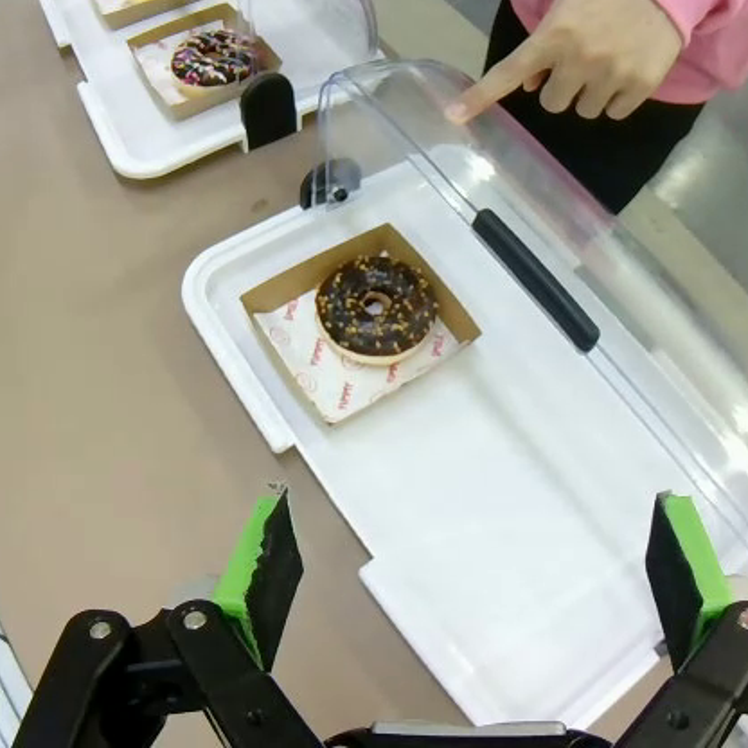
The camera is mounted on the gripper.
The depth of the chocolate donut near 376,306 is 51.1 cm.
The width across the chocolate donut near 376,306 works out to 9.1 cm.
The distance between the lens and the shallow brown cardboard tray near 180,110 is 57.6 cm.
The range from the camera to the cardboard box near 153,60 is 62.0 cm.
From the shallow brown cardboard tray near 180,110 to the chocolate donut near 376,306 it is 29.5 cm.
